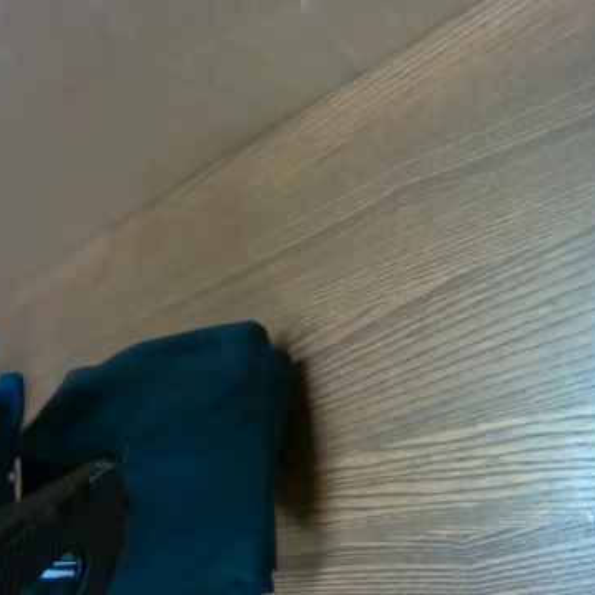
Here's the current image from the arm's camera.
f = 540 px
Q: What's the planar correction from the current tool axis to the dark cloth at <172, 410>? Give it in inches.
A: left 6.0 in, down 6.8 in
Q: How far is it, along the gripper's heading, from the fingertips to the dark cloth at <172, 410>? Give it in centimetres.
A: roughly 25.4 cm
